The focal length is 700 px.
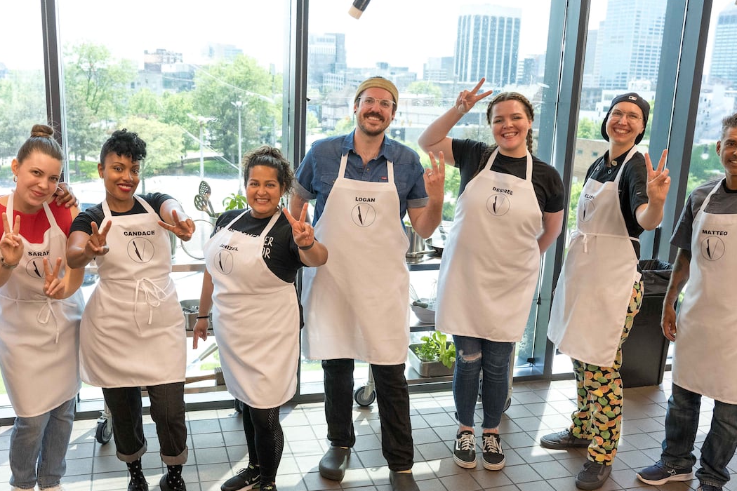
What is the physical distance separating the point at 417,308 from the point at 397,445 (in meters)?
1.03

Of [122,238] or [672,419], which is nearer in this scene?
[122,238]

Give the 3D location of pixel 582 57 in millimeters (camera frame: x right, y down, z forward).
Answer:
(1092, -967, 3685)

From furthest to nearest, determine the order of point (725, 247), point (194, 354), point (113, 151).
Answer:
point (194, 354) → point (725, 247) → point (113, 151)

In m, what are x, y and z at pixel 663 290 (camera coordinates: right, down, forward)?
(1.61, 0.25, 3.94)

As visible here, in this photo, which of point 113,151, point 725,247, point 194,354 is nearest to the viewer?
point 113,151

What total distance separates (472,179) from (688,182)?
197cm

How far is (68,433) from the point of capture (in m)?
2.50

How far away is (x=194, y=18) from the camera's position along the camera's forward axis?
320cm

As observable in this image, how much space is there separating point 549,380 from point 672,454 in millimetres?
1098

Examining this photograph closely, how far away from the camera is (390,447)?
2771 millimetres

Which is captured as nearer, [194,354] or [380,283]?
[380,283]

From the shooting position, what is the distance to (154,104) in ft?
10.6

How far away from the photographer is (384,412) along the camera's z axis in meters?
2.80

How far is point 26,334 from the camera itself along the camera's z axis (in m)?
2.29

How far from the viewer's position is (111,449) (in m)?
2.98

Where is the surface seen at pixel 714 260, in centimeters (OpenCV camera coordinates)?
(131, 6, 274)

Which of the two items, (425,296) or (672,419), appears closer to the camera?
(672,419)

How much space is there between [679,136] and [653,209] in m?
1.71

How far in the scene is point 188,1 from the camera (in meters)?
3.17

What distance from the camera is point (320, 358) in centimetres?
275

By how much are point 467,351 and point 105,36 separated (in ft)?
7.01

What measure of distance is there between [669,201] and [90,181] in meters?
3.22
